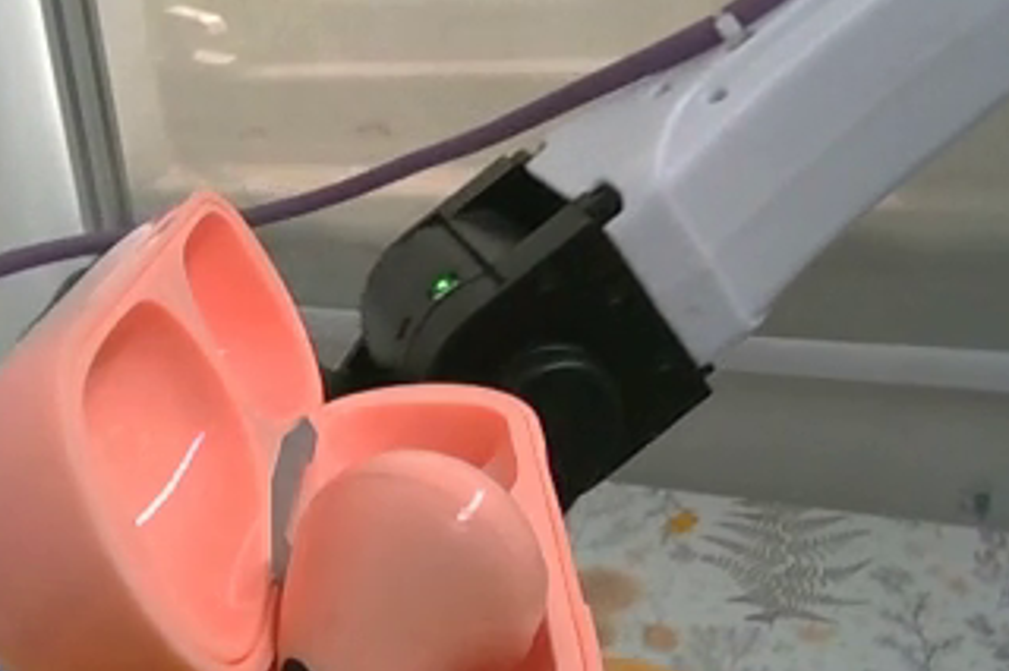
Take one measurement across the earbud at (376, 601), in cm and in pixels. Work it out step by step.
True size ~ 1.5 cm
Edge pixels: (282, 601), (543, 601)
Size in the image = 543 - 282 = 261 px
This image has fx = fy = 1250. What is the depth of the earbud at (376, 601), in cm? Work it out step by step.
Distance from the camera = focal length * true size / size in the image = 1250 * 1.5 / 261 = 7.2 cm
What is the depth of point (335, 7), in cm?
92.0
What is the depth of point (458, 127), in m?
0.921
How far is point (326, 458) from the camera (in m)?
0.092
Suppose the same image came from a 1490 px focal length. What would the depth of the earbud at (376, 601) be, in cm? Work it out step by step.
Distance from the camera = focal length * true size / size in the image = 1490 * 1.5 / 261 = 8.6 cm
